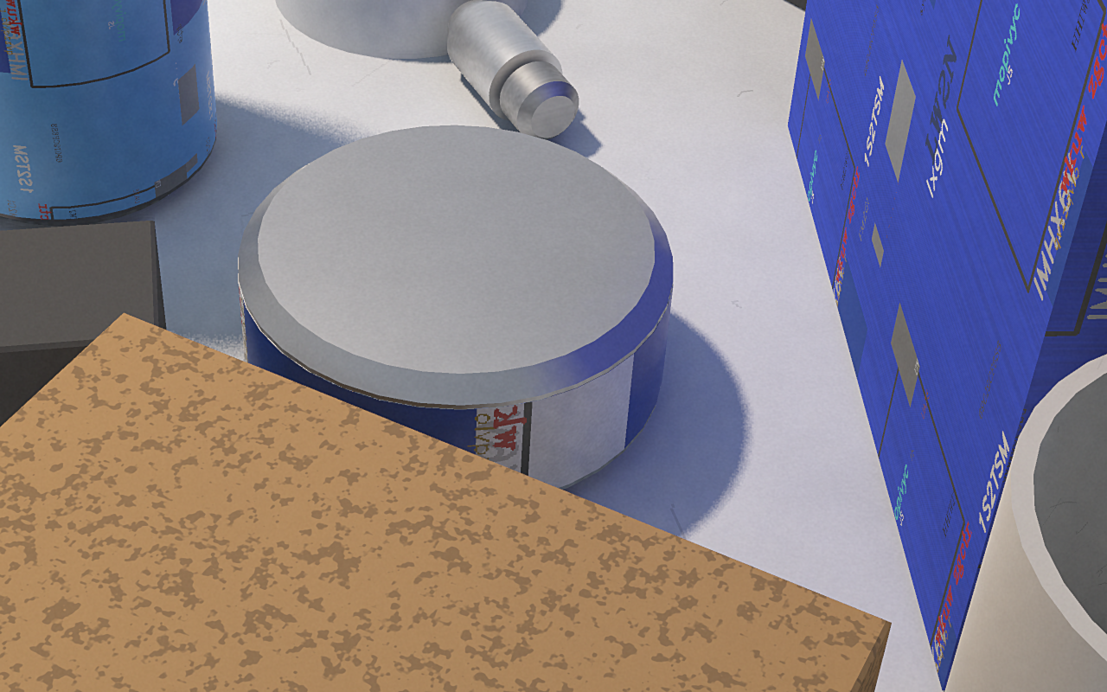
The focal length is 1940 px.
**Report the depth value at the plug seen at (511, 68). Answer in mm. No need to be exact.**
Around 456 millimetres

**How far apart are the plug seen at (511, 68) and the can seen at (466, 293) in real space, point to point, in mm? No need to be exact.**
Around 108 millimetres

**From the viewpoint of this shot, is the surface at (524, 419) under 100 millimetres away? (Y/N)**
N

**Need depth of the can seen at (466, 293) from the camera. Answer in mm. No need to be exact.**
Around 364 millimetres

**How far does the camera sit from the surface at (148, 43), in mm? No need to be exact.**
Around 406 millimetres

